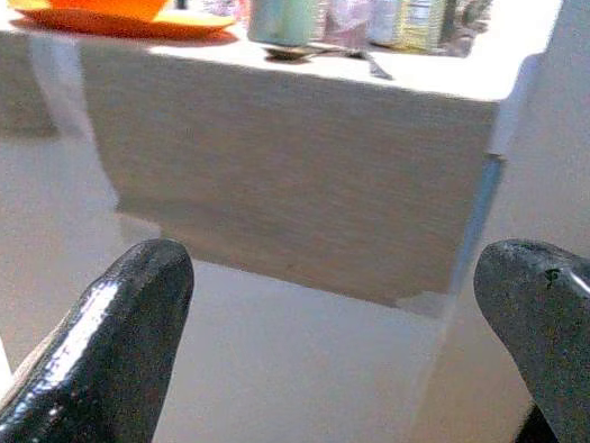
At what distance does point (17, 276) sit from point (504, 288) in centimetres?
56.5

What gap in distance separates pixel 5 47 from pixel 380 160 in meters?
0.317

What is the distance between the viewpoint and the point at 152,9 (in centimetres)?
41.4

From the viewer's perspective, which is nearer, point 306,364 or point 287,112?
point 287,112

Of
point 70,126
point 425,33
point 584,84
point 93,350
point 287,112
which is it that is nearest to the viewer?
point 93,350

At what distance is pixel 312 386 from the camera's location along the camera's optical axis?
18.33 inches

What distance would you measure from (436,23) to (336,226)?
38.4 centimetres

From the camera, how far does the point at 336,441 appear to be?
0.496 meters

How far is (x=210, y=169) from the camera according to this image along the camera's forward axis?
1.213ft

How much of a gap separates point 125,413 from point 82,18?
0.389 m

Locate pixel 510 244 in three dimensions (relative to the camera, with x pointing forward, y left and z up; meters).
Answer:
(0.093, -0.046, -0.005)

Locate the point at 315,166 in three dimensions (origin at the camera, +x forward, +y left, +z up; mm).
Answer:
(342, -16, 41)

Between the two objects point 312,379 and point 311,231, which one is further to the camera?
point 312,379

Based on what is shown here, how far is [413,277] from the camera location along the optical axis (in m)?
0.367

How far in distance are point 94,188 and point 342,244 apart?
0.779ft

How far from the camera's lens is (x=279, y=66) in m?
0.321

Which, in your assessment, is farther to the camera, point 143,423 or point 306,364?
point 306,364

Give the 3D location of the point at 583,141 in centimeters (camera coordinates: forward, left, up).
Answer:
(28.3, -18.6, 5.2)

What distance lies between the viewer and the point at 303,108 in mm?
324

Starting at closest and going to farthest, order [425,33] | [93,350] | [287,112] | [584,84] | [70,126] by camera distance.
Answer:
[93,350] → [584,84] → [287,112] → [70,126] → [425,33]

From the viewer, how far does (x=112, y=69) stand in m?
0.351

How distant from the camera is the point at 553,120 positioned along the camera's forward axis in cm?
28.4

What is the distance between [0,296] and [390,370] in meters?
0.472
